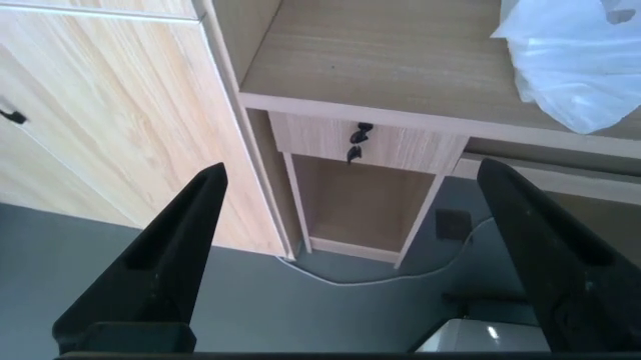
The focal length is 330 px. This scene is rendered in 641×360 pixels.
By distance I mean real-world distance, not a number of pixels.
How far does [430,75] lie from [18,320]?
136.6 cm

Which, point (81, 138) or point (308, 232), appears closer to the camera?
point (81, 138)

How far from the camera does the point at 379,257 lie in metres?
1.016

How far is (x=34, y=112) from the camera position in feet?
1.811

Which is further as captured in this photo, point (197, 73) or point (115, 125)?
point (115, 125)

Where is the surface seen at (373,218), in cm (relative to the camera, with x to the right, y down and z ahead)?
(16.5, 10.5, 101.0)

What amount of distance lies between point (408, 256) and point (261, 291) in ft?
1.614

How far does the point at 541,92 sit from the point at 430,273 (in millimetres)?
769

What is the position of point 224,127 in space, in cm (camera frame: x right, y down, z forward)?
(-14.9, -9.0, 50.4)

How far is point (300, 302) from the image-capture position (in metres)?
1.014

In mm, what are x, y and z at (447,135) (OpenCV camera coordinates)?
(183, -71, 466)

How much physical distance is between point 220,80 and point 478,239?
0.996 metres

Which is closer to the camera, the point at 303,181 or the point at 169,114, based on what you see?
the point at 169,114

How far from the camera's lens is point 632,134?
0.400 metres

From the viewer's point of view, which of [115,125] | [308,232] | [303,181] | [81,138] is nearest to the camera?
[115,125]

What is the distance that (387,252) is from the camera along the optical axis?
0.971 metres

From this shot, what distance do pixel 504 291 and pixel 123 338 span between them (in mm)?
1165

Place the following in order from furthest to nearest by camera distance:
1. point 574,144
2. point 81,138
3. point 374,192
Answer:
point 374,192
point 81,138
point 574,144

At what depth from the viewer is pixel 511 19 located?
1.203 feet

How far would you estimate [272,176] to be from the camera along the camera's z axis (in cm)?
66.7

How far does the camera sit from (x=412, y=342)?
3.096 feet

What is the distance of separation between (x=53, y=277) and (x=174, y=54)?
3.611 feet

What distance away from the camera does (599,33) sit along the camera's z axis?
338 millimetres
